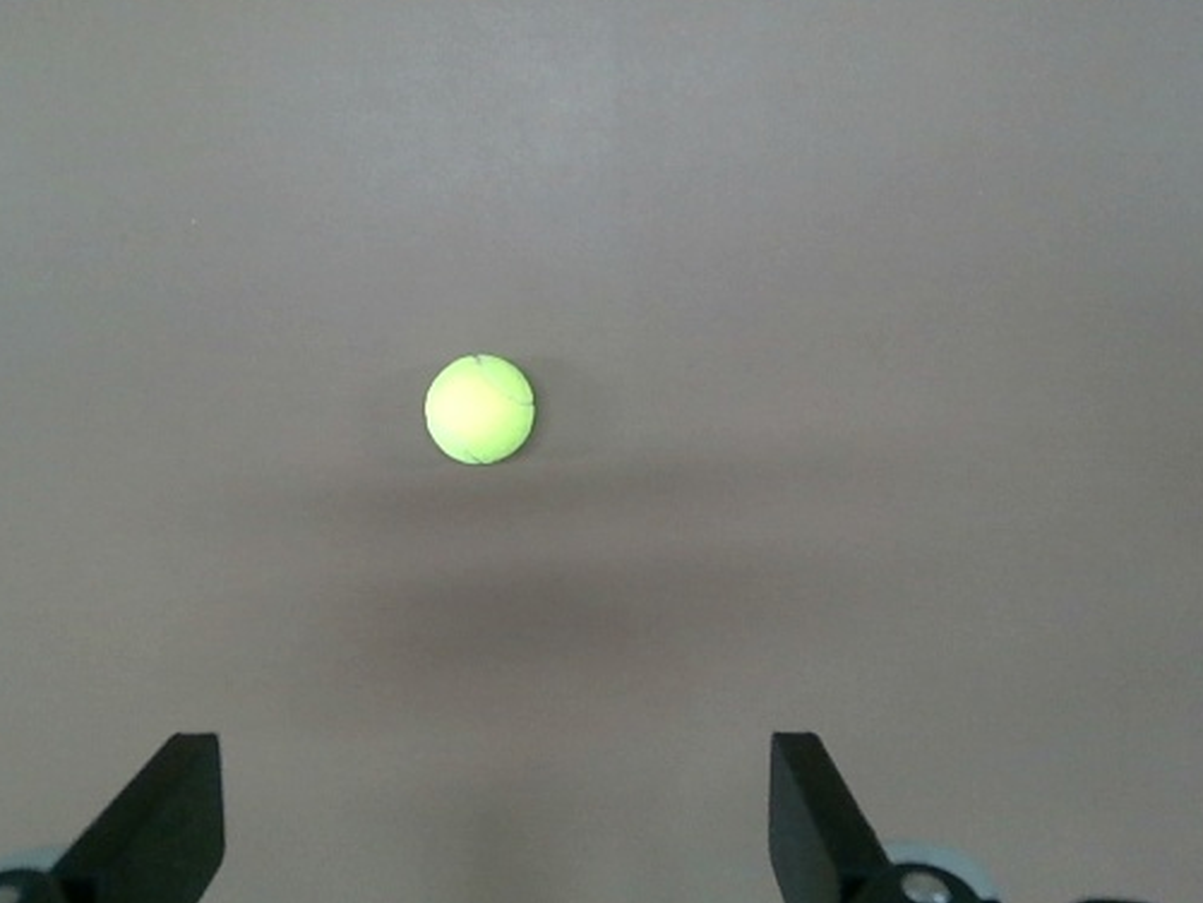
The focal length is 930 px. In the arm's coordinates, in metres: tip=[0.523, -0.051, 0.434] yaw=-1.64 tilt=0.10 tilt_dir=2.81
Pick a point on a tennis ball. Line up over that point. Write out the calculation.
Tennis ball: at (479, 397)
Going straight down, the gripper lands at: (559, 367)
Offset right in the image ≈ -0.046 m
Offset up in the image ≈ -0.010 m
Image right, in the arm's axes = (cos(yaw), sin(yaw)) = (cos(-1.64), sin(-1.64)) = (-0.069, -0.998)
Image up, in the arm's axes = (-sin(yaw), cos(yaw)) = (0.998, -0.069)
Move = offset right × image right + offset up × image up = -0.046 × (-0.069, -0.998) + (-0.010) × (0.998, -0.069) = (-0.007, 0.047) m
Goal = tip + move = (0.523, -0.051) + (-0.007, 0.047) = (0.516, -0.004) m
Distance to move = √((-0.007)² + 0.047²) = 0.048 m
Already lined up (within 0.02 m)? 0.048 ≥ 0.02, so no
